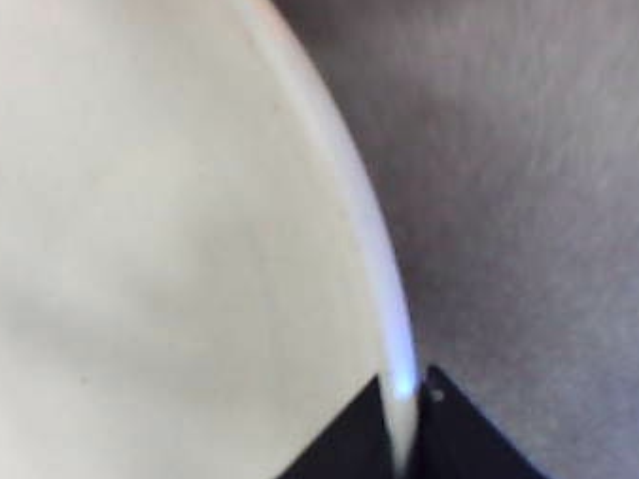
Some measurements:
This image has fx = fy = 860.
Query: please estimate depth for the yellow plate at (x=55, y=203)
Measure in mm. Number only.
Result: 185
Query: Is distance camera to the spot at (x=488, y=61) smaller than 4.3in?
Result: No.
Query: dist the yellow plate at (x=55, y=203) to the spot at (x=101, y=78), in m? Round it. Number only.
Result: 0.03
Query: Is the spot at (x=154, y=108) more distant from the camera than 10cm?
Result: Yes.
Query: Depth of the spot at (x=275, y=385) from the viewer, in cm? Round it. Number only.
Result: 16
